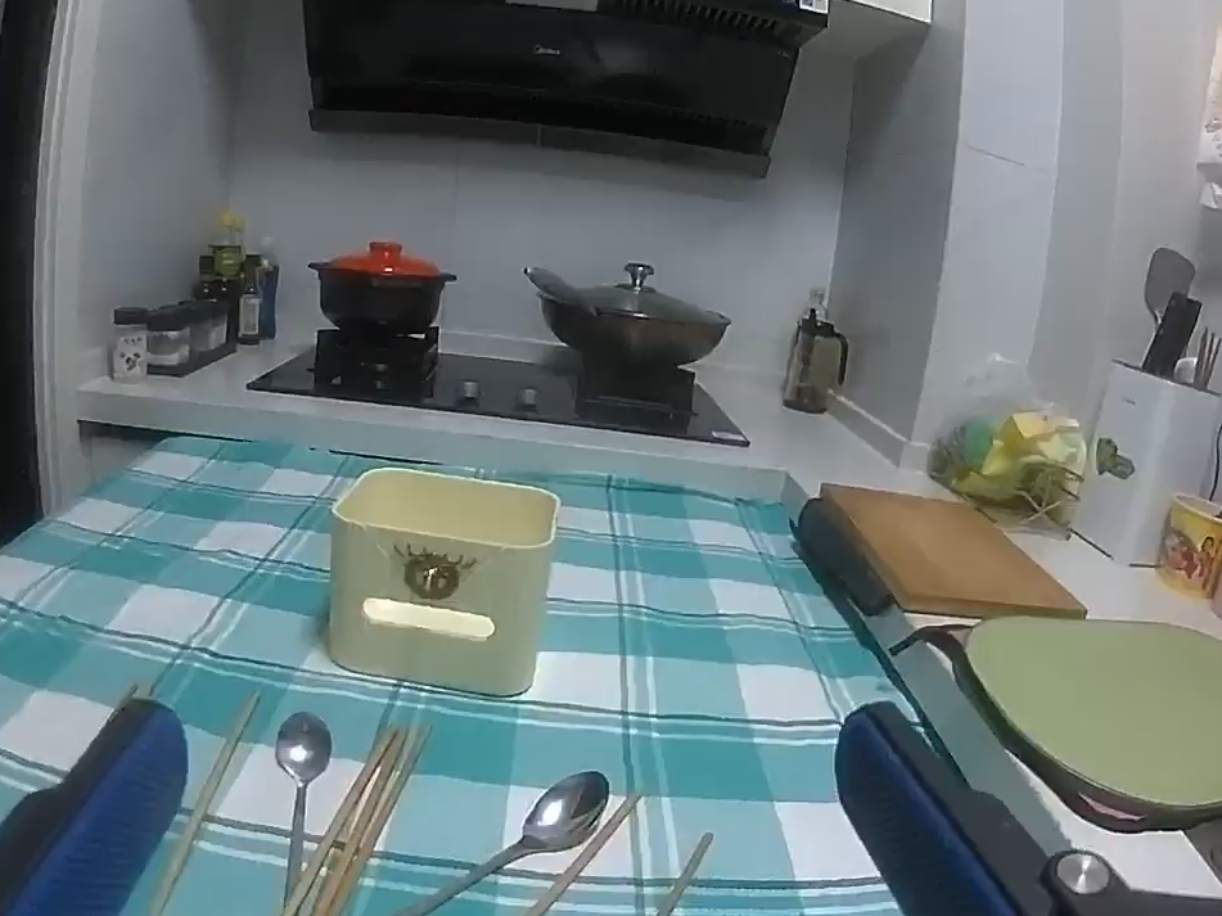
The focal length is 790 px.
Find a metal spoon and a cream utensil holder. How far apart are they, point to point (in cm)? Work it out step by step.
Metal spoon: pixel (567, 813), depth ≈ 43.0 cm
Cream utensil holder: pixel (438, 564), depth ≈ 54.3 cm
Offset in the image plane ≈ 15.8 cm
Depth offset = 54.3 - 43.0 = 11.3 cm
Straight-line distance = √(offset in the image plane² + depth offset²) = √(15.8² + 11.3²) = 19.4 cm
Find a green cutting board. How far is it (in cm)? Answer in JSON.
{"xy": [1137, 738], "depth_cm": 41.0}
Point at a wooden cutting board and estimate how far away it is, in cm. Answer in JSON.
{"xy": [938, 553], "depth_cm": 71.8}
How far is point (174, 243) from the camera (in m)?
1.300
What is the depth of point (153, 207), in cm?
119.8
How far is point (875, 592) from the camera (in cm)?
67.5
